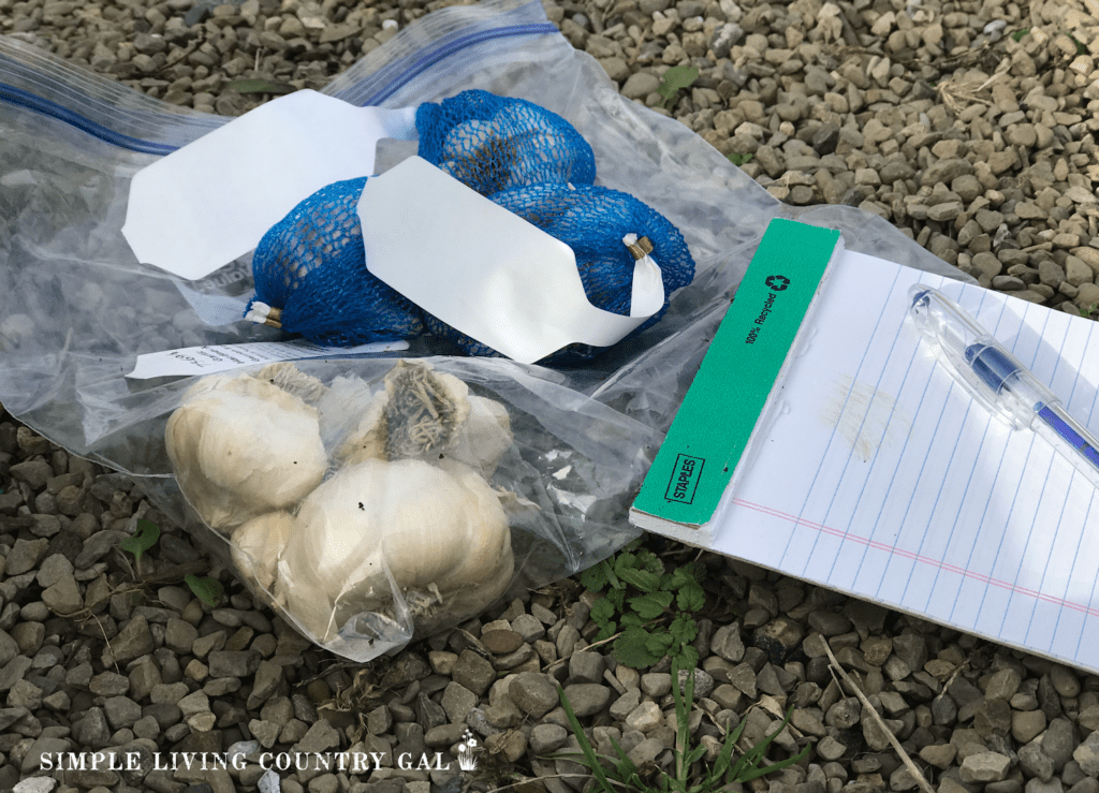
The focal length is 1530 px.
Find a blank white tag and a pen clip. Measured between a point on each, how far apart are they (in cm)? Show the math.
Blank white tag: at (488, 267), depth ≈ 48.5 cm
Pen clip: at (954, 344), depth ≈ 48.6 cm
Offset in the image plane ≈ 15.0 cm
Depth offset = 48.6 - 48.5 = 0.1 cm
Distance = sqrt(offset in the image plane^2 + depth offset^2) = sqrt(15.0^2 + 0.1^2) = 15.0 cm
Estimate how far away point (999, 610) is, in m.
0.440
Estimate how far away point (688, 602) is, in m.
0.465
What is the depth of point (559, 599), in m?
0.478
